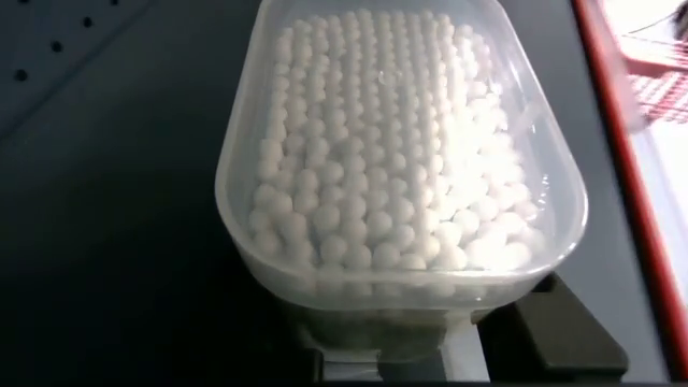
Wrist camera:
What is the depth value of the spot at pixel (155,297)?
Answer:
About 13.8 centimetres.
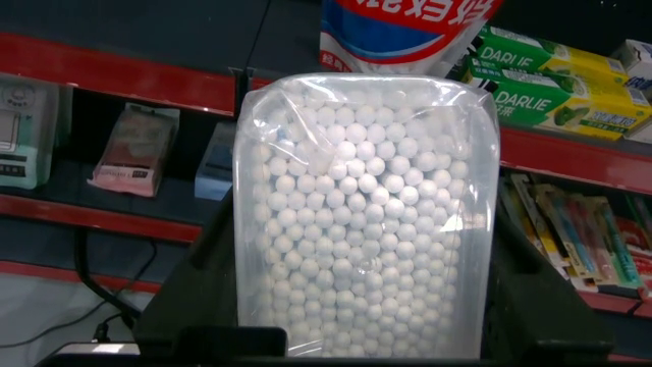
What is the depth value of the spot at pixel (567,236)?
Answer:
About 76.3 centimetres.
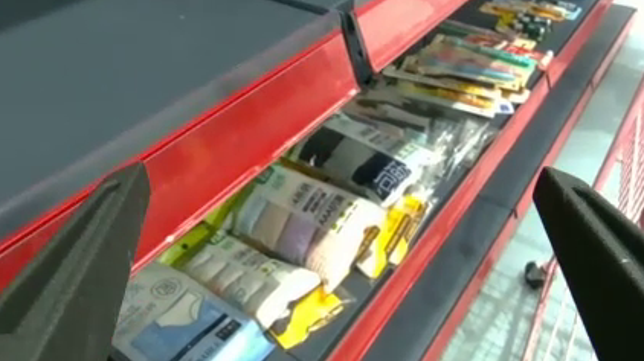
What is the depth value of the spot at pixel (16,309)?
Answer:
About 8.3 centimetres.
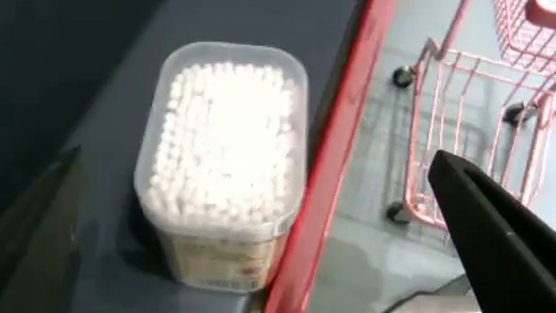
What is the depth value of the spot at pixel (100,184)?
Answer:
About 24.3 centimetres.
